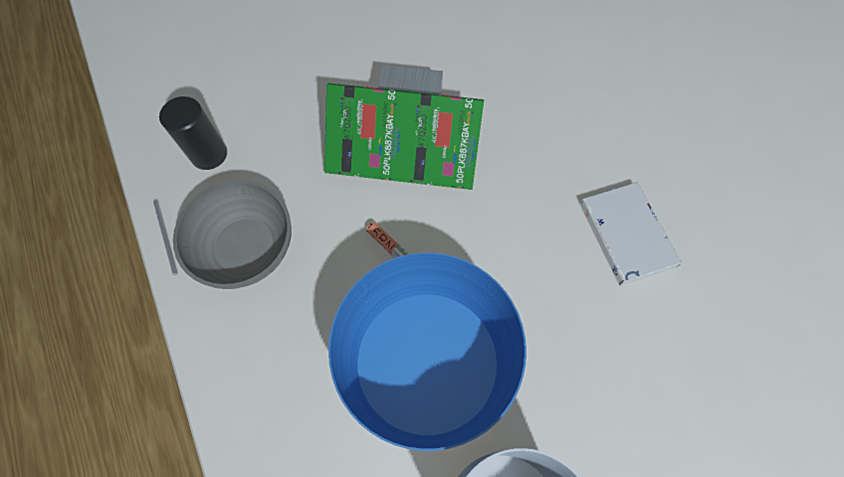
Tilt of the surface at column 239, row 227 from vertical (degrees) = 90
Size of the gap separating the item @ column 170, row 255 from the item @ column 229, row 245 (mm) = 21
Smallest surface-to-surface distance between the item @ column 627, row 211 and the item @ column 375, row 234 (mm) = 148
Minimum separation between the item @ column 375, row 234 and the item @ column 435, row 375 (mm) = 23
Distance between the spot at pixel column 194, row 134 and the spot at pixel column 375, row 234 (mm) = 161
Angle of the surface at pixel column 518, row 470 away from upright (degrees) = 90
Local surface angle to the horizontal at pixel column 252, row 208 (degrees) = 44
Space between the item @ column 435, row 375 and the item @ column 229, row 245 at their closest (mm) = 70
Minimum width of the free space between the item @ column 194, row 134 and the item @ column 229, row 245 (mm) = 36
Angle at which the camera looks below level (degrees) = 68
